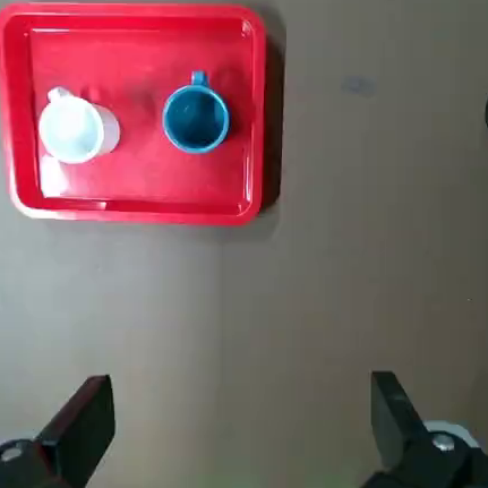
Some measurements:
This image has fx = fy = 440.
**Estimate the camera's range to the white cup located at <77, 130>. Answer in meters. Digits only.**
0.545

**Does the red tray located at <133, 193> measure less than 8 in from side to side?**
no

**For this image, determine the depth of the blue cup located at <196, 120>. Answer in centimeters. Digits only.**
56.0

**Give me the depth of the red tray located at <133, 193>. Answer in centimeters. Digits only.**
59.1

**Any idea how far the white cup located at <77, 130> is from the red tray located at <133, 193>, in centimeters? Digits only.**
10.4

